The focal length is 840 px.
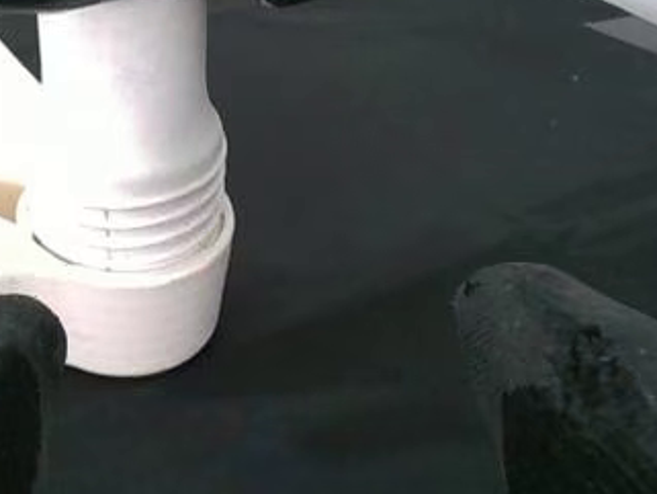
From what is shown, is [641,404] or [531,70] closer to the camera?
[641,404]

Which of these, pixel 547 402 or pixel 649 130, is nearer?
pixel 547 402

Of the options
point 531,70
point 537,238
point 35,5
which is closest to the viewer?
point 35,5

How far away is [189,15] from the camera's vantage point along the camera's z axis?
0.191m

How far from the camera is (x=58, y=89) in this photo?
0.196 metres

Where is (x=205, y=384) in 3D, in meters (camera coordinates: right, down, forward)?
(-0.038, 0.042, 0.247)

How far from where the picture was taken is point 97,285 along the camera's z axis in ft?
0.722

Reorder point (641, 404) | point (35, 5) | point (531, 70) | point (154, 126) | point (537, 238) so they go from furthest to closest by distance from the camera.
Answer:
1. point (531, 70)
2. point (537, 238)
3. point (154, 126)
4. point (35, 5)
5. point (641, 404)

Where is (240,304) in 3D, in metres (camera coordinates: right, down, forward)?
(-0.031, 0.020, 0.279)

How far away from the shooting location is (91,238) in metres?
0.217

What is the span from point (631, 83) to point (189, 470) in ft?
1.211

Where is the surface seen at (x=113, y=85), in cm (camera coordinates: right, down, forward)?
(-5.1, -3.8, 19.1)

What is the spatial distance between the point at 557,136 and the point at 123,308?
0.875 ft

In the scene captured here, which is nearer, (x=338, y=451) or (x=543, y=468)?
(x=543, y=468)

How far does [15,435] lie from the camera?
77 mm

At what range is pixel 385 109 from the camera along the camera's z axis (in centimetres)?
41.2

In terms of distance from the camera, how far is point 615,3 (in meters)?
0.559

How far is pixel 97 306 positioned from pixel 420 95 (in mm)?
252

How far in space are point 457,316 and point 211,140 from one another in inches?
5.40

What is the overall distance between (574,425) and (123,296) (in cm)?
16.8

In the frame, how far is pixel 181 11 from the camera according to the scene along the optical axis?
0.187 meters

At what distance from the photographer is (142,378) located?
24.4cm
